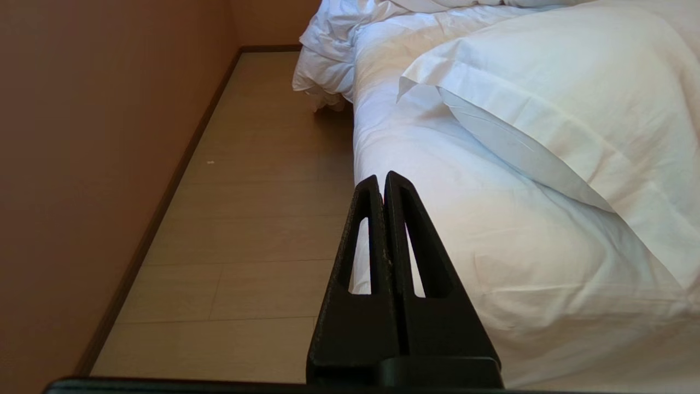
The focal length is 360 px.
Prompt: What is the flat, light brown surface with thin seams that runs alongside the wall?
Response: It is the floor of the room.

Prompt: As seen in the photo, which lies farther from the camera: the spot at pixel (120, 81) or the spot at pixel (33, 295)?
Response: spot at pixel (120, 81)

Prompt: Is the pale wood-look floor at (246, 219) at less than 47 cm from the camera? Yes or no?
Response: no

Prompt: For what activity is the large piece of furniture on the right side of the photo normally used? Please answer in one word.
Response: Sleeping

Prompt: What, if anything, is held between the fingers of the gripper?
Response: The gripper is not holding anything, as its fingers are closed together with no object between them.

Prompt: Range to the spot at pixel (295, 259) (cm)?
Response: 99.7

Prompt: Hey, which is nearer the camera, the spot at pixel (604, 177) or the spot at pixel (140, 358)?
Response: spot at pixel (604, 177)

